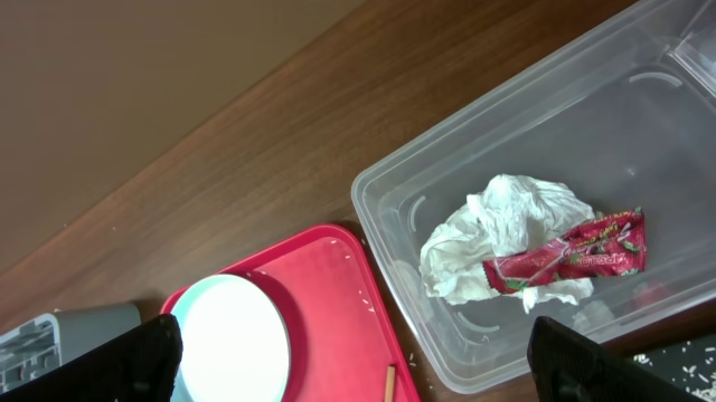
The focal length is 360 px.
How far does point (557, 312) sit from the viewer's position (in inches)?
12.69

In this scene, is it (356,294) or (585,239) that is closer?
(585,239)

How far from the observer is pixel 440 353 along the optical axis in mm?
268

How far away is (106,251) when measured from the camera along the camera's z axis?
1.799 feet

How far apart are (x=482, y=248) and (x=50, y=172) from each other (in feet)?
1.830

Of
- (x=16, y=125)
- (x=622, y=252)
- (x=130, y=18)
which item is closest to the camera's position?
(x=622, y=252)

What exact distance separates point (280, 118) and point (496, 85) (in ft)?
0.874

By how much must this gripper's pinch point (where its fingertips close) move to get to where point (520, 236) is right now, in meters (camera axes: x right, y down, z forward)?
(0.141, -0.004, 0.213)

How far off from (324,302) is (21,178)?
43.9cm

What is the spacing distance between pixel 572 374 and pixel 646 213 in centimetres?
31.6

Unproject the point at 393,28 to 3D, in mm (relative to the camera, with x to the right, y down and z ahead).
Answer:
(47, -210, 443)

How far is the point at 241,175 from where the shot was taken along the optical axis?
1.588 feet

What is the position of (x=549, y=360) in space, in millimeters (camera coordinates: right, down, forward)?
(46, 38, 85)

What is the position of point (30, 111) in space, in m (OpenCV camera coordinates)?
(-0.354, -0.097, 0.393)

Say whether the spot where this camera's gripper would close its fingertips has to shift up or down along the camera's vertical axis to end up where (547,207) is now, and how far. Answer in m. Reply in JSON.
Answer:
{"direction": "up", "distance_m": 0.028}

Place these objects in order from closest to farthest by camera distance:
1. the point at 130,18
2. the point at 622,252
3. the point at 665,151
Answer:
the point at 622,252
the point at 665,151
the point at 130,18

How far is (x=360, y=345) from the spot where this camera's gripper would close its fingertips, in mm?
311

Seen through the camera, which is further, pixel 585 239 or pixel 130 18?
pixel 130 18

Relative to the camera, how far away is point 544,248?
29.4cm

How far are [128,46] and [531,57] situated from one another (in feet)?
1.380

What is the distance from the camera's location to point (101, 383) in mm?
66

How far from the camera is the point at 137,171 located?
55.3cm

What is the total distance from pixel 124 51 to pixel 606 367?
18.19 inches

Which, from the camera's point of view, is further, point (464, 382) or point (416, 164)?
point (416, 164)

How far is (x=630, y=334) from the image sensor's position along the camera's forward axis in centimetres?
30.2

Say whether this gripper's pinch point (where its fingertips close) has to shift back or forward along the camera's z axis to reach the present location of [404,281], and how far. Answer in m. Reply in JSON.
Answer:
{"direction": "forward", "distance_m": 0.198}

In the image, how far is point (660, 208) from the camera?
0.310 metres
